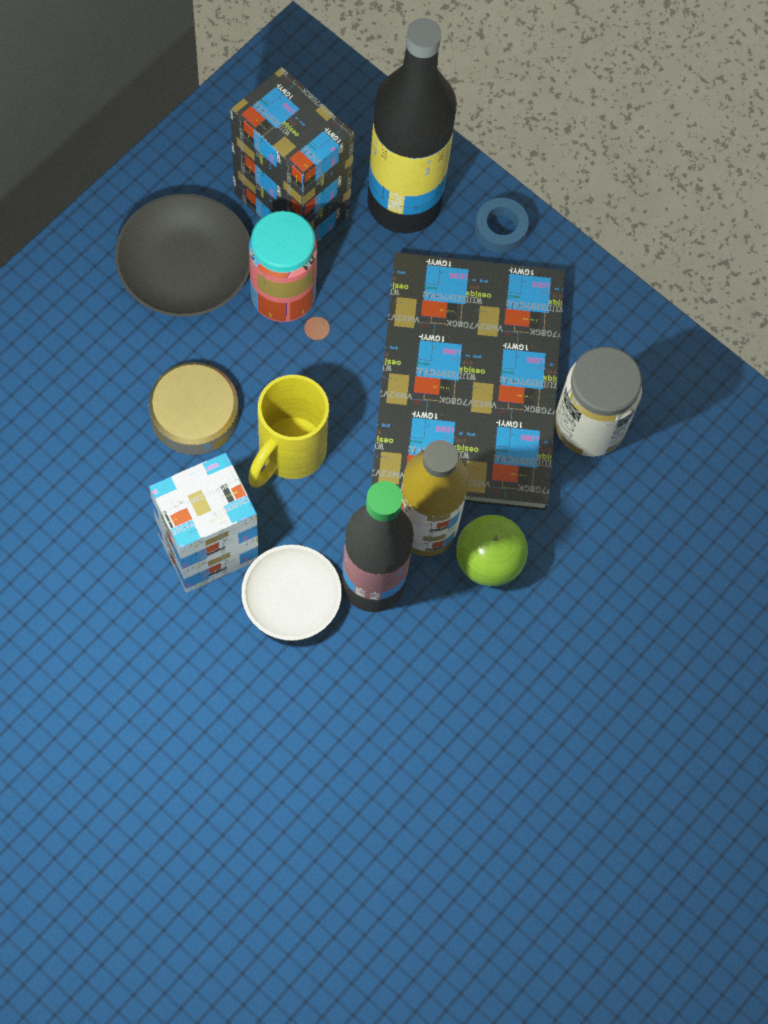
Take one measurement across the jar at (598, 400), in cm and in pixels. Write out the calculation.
Physical size: about 6.9 cm
Edge pixels: (564, 386), (632, 415)
Size in pixels = sqrt((632 - 564)^2 + (415 - 386)^2) = 74 px
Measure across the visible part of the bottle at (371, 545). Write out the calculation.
Physical size: about 5.8 cm
Edge pixels: (345, 542), (411, 550)
Size in pixels = sqrt((411 - 345)^2 + (550 - 542)^2) = 66 px
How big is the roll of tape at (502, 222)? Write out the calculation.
Physical size: about 5.6 cm
Edge pixels: (502, 198), (502, 252)
Size in pixels = 252 - 198 = 54 px
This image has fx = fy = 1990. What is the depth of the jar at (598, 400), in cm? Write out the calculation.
Depth = focal length * physical size / size in pixels = 1990 * 6.9 / 74 = 185.6 cm
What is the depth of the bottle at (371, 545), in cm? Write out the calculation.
Depth = focal length * physical size / size in pixels = 1990 * 5.8 / 66 = 174.9 cm
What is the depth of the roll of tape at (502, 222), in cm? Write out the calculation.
Depth = focal length * physical size / size in pixels = 1990 * 5.6 / 54 = 206.4 cm
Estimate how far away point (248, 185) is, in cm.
196.3
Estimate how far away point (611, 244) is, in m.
3.00
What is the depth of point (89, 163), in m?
2.37
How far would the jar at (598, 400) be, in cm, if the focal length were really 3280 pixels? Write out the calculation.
Depth = focal length * physical size / size in pixels = 3280 * 6.9 / 74 = 305.8 cm
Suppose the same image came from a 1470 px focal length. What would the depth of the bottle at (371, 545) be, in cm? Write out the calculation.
Depth = focal length * physical size / size in pixels = 1470 * 5.8 / 66 = 129.2 cm
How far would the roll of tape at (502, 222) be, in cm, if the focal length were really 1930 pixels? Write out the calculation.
Depth = focal length * physical size / size in pixels = 1930 * 5.6 / 54 = 200.1 cm
